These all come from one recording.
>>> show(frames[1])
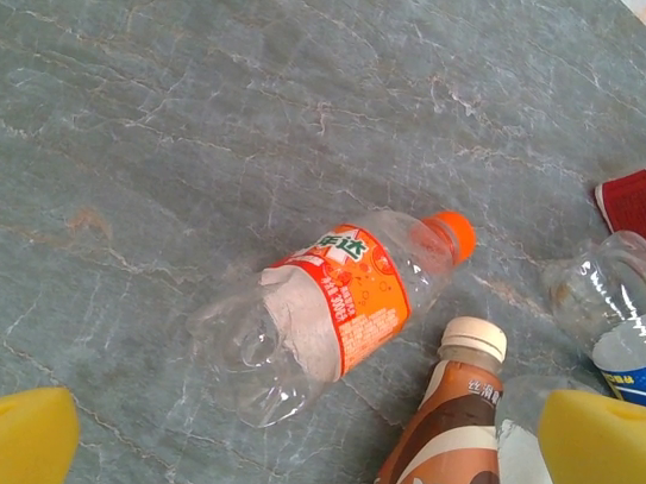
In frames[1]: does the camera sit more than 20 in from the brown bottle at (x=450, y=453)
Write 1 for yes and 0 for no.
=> 0
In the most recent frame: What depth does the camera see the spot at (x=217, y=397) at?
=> 8.6 in
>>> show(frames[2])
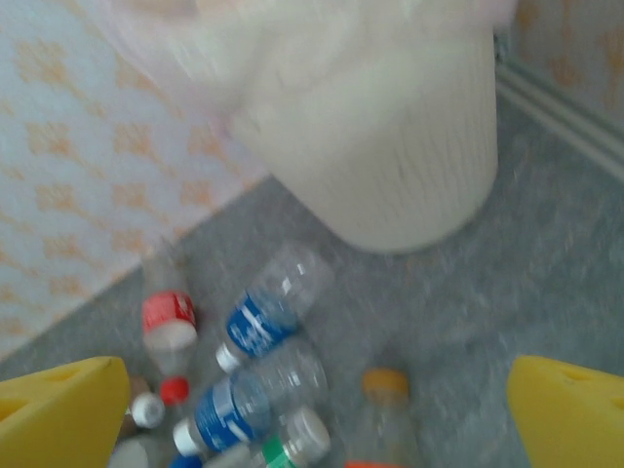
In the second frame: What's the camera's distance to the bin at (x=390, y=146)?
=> 10.8 in
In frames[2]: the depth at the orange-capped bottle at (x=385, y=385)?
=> 12.4 in
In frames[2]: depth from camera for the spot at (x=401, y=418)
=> 12.7 in
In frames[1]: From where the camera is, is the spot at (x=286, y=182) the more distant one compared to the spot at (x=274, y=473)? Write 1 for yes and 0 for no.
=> 1
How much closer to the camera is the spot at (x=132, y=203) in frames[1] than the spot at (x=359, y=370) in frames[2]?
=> 5.9 in
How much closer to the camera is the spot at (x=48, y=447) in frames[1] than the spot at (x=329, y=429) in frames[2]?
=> 10.9 in
